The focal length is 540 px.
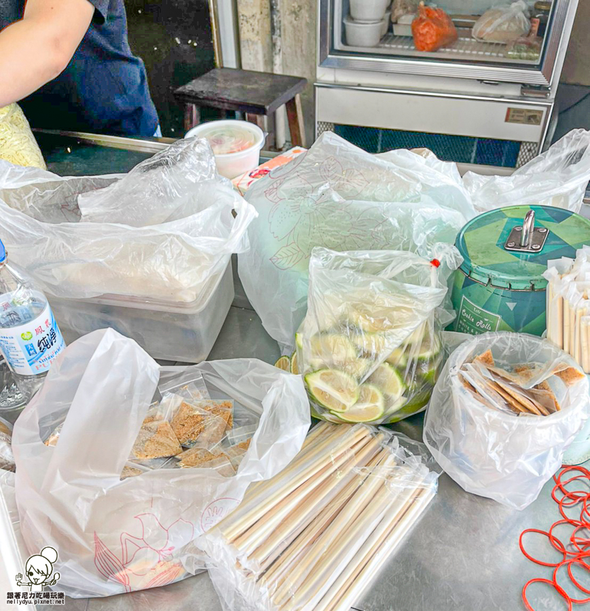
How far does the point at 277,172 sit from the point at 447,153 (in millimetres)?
1679

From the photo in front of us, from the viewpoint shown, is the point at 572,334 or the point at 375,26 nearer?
the point at 572,334

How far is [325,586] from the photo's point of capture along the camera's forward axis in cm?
56

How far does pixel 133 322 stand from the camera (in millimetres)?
801

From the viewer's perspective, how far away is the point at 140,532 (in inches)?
21.9

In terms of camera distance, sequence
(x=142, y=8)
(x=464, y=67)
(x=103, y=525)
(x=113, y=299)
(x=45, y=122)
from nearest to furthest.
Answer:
(x=103, y=525)
(x=113, y=299)
(x=45, y=122)
(x=464, y=67)
(x=142, y=8)

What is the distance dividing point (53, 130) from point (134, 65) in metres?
0.31

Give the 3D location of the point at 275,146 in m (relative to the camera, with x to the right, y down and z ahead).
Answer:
(-0.10, -0.80, 2.75)

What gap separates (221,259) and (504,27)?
197 centimetres

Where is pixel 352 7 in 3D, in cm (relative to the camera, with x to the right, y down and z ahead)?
(23, -121, 220)

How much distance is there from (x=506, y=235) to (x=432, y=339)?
0.18m

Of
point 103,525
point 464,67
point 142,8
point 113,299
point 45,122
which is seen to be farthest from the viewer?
point 142,8

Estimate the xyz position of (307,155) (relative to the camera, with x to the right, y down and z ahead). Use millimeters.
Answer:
(22, -264, 959)

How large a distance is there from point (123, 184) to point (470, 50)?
188 centimetres

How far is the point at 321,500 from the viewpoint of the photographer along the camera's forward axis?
62 cm

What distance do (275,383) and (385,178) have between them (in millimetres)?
422

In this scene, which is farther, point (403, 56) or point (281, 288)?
point (403, 56)

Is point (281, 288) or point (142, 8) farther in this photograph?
point (142, 8)

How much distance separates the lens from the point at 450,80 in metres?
2.13

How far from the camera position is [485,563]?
594mm

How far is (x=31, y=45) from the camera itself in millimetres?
1005

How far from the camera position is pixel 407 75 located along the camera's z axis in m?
2.18

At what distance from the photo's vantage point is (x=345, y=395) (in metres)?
0.68
